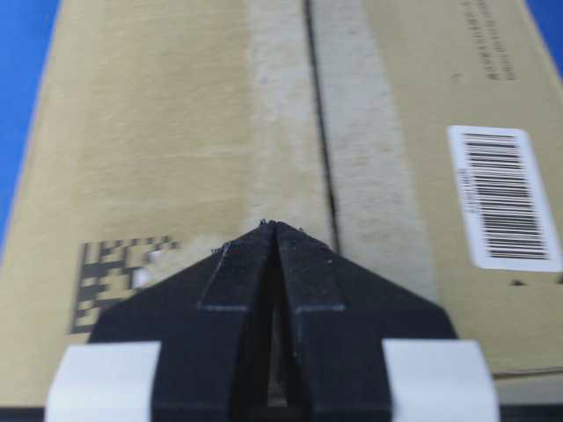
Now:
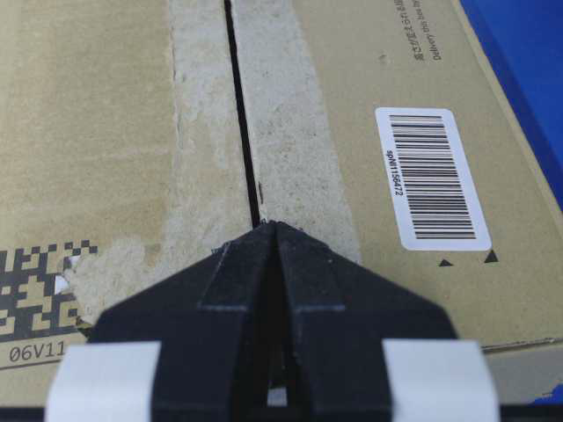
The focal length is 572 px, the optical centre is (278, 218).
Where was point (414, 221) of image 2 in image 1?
[486, 240]
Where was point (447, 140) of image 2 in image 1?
[519, 160]
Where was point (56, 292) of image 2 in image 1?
[139, 285]
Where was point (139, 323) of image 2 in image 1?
on the gripper
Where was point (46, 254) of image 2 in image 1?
[128, 248]
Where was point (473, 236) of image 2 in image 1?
[544, 256]
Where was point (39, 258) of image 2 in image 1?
[122, 251]
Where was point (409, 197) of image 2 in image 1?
[481, 215]
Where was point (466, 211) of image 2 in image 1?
[537, 231]
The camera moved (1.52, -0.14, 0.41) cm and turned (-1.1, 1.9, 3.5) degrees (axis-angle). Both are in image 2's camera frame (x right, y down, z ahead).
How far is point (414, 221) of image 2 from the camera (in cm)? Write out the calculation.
Same point in image 1: (486, 240)
Lens distortion: small
Without the rotation = (486, 240) rotated by (1.1, -1.9, -3.5) degrees = (465, 217)
Parallax in x = 465 - 414 = 51 px
Pixels from centre = 465 - 278 = 187 px
Depth = (focal length * move right - pixels from centre * move ahead) / parallax = (572 * 1.52 - 187 * 0.41) / 51 = (869.44 - 76.67) / 51 = 792.77 / 51 = 15.5 cm
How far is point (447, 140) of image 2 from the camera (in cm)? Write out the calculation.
Same point in image 1: (519, 160)
Lens distortion: small
Without the rotation = (519, 160) rotated by (1.1, -1.9, -3.5) degrees = (493, 136)
Parallax in x = 493 - 447 = 46 px
Pixels from centre = 493 - 278 = 215 px
Depth = (focal length * move right - pixels from centre * move ahead) / parallax = (572 * 1.52 - 215 * 0.41) / 46 = (869.44 - 88.15) / 46 = 781.29 / 46 = 17.0 cm
